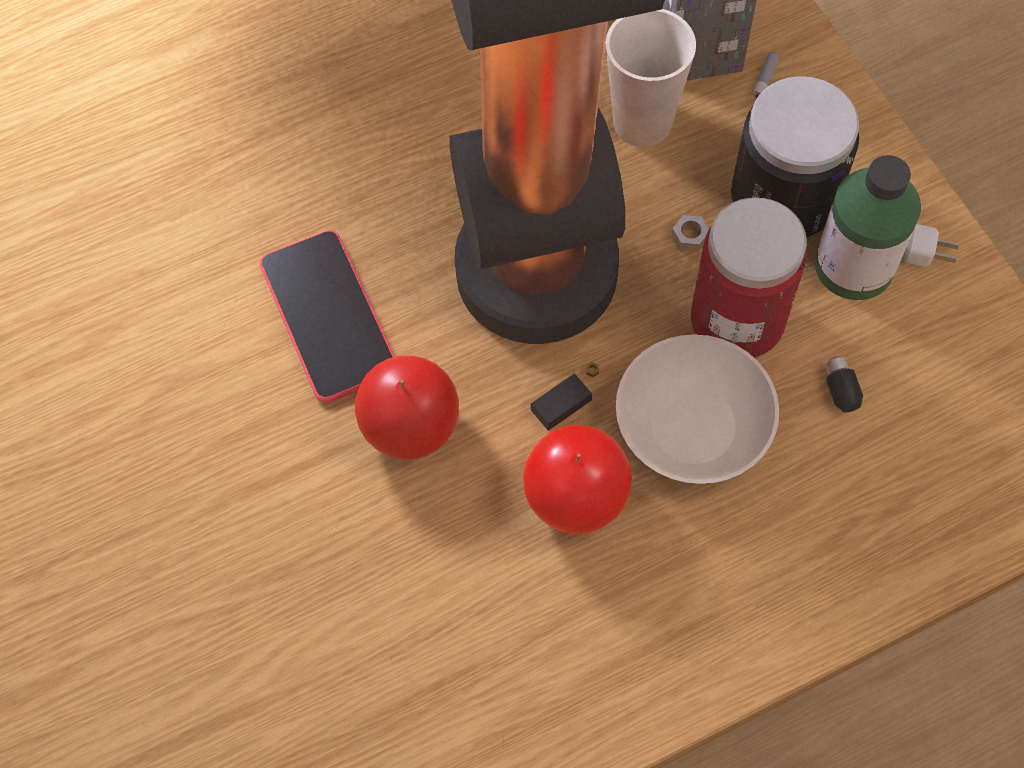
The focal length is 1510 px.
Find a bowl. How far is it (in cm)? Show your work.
Location: (697, 409)
Edge pixels: (616, 409), (778, 409)
Span in pixels = 778 − 616 = 162 px
True span ≈ 12.0 cm
Distance = focal length × true span / span in pixels = 1510 × 12.0 / 162 = 111.9 cm
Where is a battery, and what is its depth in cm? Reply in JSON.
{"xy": [766, 73], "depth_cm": 127.6}
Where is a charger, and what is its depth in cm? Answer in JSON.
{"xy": [926, 247], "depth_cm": 118.7}
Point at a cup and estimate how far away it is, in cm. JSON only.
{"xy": [650, 57], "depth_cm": 123.2}
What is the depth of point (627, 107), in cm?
120.7
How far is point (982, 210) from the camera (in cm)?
221.0
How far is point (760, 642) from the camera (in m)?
1.08
